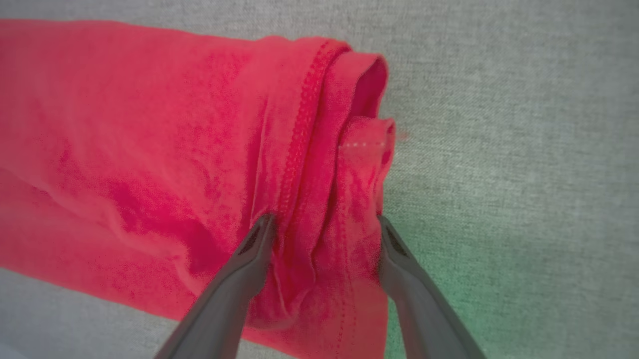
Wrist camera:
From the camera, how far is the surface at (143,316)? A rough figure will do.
5 inches

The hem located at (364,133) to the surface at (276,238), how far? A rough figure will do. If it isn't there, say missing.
2 inches

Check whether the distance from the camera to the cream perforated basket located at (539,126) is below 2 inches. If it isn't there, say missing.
missing

